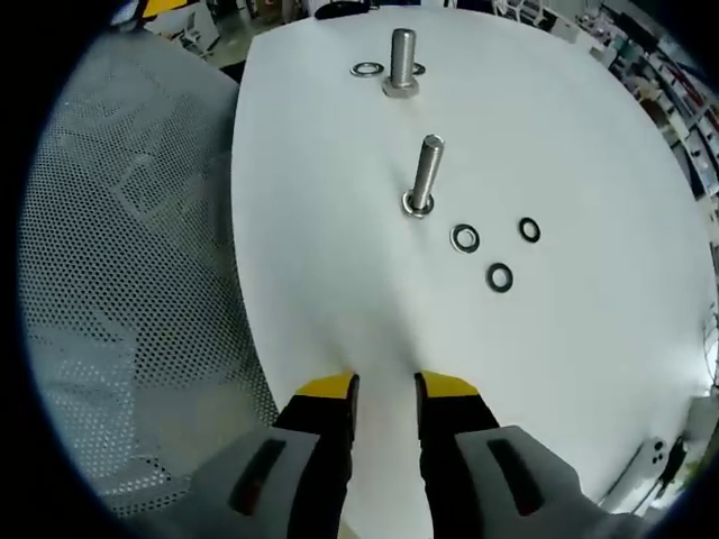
Operator: the depth at the smaller stud at (421, 175) (millimetres)? No need to be exact.
Robot: roughly 109 mm
Operator: Figure out the depth difference between the washer at (366, 70) and the closer spot at (373, 460)
[millimetres] No need to be exact.
Robot: roughly 79 mm
Operator: Which has the larger distance to the camera, the spot at (255, 327) or the spot at (491, 161)?
Robot: the spot at (491, 161)
Operator: Estimate the distance from the camera to the spot at (563, 330). [millimetres] No need to be exact.
Robot: roughly 126 mm
Operator: If you stretched a string from the smaller stud at (421, 175) straight to the washer at (366, 70), how long would it be (millimetres)? No need to be exact.
Robot: roughly 191 mm
Operator: How far is the spot at (279, 341) from me, looking through this camera (millimetres)? No need to be exact.
Robot: roughly 130 mm
